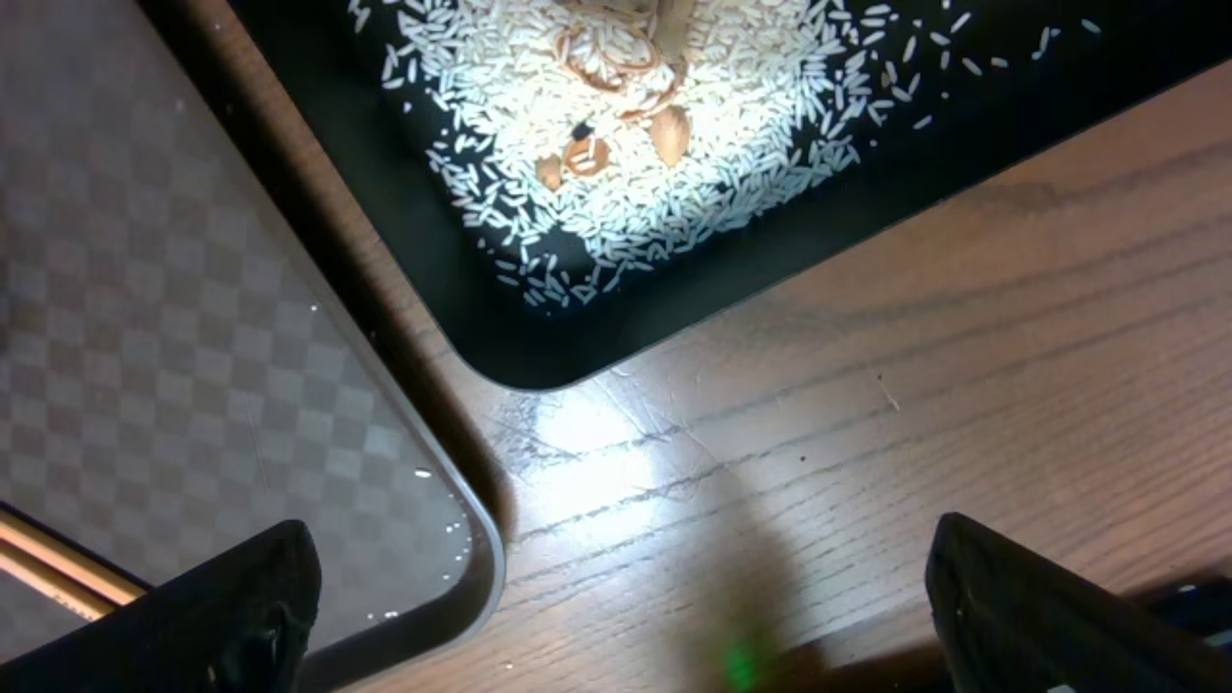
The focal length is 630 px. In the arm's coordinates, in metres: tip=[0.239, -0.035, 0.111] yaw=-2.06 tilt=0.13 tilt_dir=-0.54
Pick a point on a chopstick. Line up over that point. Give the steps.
Chopstick: at (31, 541)
Where the gripper would land: (609, 382)
Gap right in the picture ≈ -0.225 m
Gap up in the picture ≈ -0.084 m
Picture right, in the arm's axes = (cos(yaw), sin(yaw)) = (cos(-2.06), sin(-2.06)) = (-0.470, -0.883)
Picture up, in the arm's axes = (-sin(yaw), cos(yaw)) = (0.883, -0.470)
Move = gap right × picture right + gap up × picture up = -0.225 × (-0.470, -0.883) + (-0.084) × (0.883, -0.470) = (0.032, 0.238) m
Target = tip + move = (0.239, -0.035) + (0.032, 0.238) = (0.271, 0.203) m
Length of the move = √(0.032² + 0.238²) = 0.240 m
Lined up before moving (within 0.02 m)? 0.240 ≥ 0.02, so no
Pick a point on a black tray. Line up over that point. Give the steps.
Black tray: at (1161, 41)
Where the gripper would land: (609, 382)
Gap right in the picture ≈ 0.151 m
Gap up in the picture ≈ 0.091 m
Picture right, in the arm's axes = (cos(yaw), sin(yaw)) = (cos(-2.06), sin(-2.06)) = (-0.470, -0.883)
Picture up, in the arm's axes = (-sin(yaw), cos(yaw)) = (0.883, -0.470)
Move = gap right × picture right + gap up × picture up = 0.151 × (-0.470, -0.883) + 0.091 × (0.883, -0.470) = (0.009, -0.176) m
Target = tip + move = (0.239, -0.035) + (0.009, -0.176) = (0.248, -0.211) m
Length of the move = √(0.009² + (-0.176)²) = 0.176 m
Lined up before moving (within 0.02 m)? 0.176 ≥ 0.02, so no
